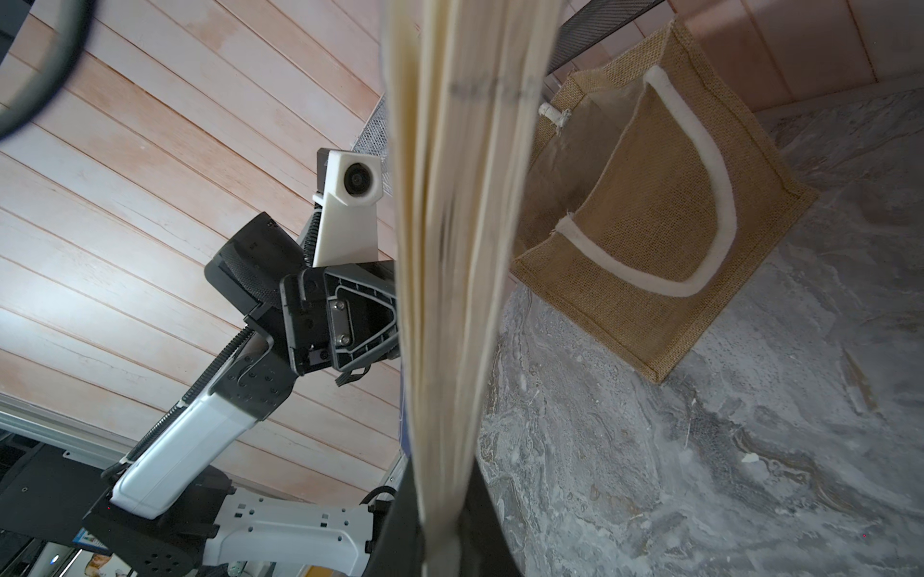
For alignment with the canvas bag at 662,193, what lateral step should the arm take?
Right: 21.4cm
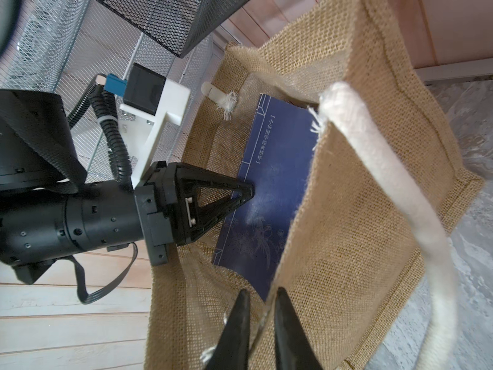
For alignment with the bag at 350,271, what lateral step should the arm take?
Right: 6.6cm
